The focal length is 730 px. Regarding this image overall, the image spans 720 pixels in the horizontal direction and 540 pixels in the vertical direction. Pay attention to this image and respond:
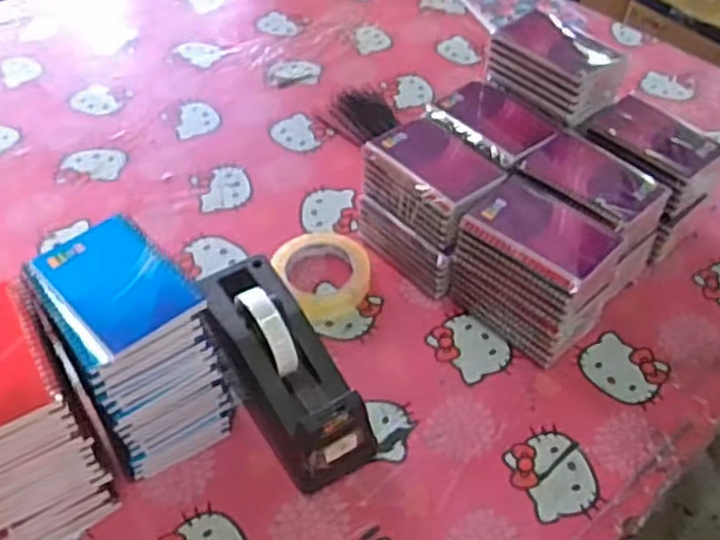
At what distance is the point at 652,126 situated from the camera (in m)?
0.78

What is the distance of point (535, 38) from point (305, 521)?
0.56 meters

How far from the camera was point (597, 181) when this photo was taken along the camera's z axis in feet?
2.43

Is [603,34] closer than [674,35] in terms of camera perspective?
Yes

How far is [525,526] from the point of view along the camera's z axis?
0.62 m

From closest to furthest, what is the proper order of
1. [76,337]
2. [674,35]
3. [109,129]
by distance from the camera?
[76,337] → [109,129] → [674,35]

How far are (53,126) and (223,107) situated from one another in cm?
22.4

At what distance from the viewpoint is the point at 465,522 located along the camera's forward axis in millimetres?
619

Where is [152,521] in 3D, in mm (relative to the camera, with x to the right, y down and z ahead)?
(-174, 211, 620)

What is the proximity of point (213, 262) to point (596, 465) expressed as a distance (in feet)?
1.48

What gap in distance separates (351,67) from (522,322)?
535mm

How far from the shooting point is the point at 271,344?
619 mm

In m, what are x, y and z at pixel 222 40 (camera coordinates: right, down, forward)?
(-0.213, -0.356, 1.144)

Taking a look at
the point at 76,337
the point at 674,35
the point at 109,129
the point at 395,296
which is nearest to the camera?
the point at 76,337

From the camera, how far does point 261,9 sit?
1.20 m

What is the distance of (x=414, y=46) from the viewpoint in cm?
113.1

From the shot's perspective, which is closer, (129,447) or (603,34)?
(129,447)

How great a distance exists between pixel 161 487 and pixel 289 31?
764 millimetres

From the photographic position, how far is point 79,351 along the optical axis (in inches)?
21.79

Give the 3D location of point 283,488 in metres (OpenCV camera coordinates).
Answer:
(-0.066, 0.189, 0.635)

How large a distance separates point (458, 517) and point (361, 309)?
0.794ft

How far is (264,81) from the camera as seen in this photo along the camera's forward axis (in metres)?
1.06

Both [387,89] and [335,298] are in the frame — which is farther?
[387,89]
